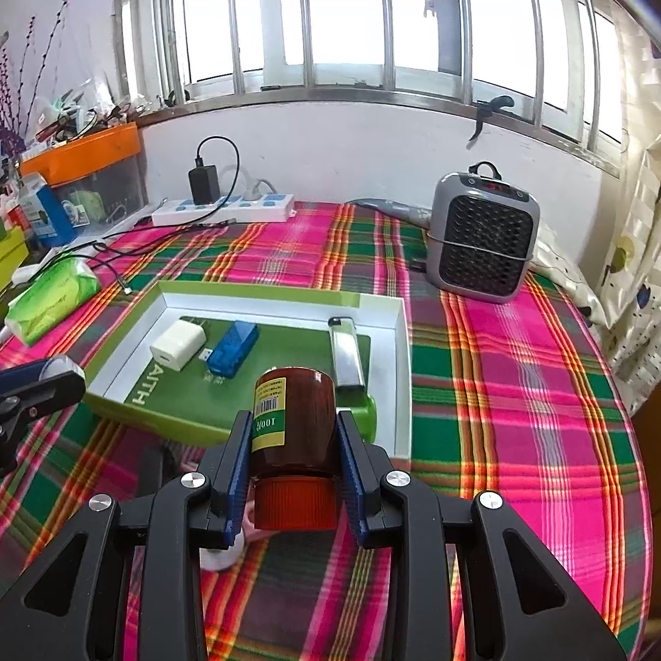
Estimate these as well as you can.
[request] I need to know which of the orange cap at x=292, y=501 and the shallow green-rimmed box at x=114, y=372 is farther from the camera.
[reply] the shallow green-rimmed box
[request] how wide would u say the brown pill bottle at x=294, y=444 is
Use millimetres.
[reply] 29 mm
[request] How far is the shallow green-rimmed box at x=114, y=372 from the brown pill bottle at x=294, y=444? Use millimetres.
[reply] 220 mm
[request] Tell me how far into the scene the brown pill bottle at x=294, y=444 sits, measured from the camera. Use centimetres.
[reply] 9.4 cm
